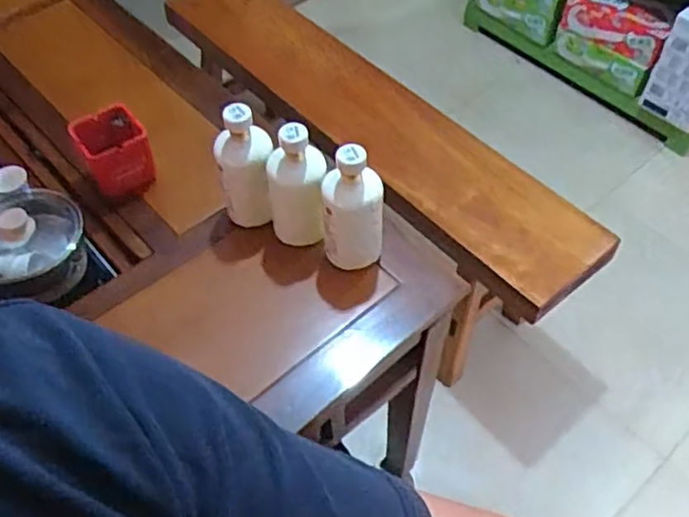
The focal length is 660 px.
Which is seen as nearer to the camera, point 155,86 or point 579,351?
point 155,86

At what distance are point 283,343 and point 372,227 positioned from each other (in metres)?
0.202

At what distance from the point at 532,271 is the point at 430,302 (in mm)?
459

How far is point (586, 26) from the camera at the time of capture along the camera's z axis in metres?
2.347

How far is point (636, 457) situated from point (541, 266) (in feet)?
2.207

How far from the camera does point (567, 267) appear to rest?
4.309ft

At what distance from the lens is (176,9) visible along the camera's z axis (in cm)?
198.7

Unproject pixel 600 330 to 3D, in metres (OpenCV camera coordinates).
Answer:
(0.685, 0.194, 1.766)

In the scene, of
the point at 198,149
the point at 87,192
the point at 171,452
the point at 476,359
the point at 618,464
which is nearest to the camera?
the point at 171,452

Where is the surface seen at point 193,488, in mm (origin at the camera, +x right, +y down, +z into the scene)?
(-56, 86, 245)

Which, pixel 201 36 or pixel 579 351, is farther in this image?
pixel 201 36

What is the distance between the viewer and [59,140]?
1.145 meters

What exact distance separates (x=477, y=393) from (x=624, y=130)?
1.224 m

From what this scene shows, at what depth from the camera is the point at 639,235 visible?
6.367 feet

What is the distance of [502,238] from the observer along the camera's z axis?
1354 mm

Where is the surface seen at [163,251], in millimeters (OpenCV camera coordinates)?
(-279, -11, 1020)

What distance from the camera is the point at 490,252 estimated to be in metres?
1.355

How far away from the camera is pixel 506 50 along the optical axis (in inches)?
103.85

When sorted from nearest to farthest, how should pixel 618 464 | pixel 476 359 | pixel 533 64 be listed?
pixel 618 464 < pixel 476 359 < pixel 533 64

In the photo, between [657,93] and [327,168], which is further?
[657,93]

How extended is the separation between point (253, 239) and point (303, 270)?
0.346 feet

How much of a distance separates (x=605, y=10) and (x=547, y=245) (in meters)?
1.392

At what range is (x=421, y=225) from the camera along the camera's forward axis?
1.459 meters
